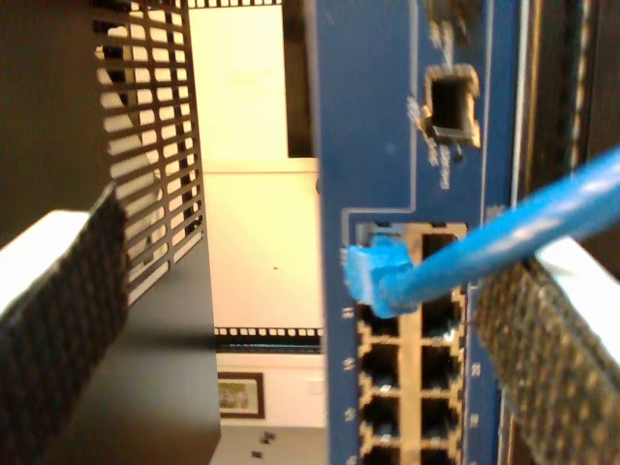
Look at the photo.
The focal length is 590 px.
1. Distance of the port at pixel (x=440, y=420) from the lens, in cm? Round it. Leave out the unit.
21
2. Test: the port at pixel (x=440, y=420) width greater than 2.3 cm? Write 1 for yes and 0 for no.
0
